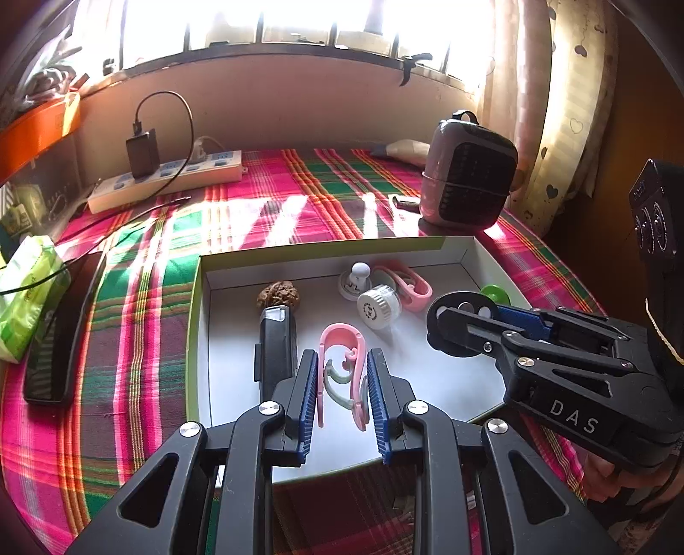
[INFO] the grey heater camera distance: 25.0 centimeters
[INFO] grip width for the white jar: 3.0 centimeters
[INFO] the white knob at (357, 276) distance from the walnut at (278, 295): 5.5 centimeters
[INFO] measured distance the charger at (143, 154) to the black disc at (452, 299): 41.1 centimeters
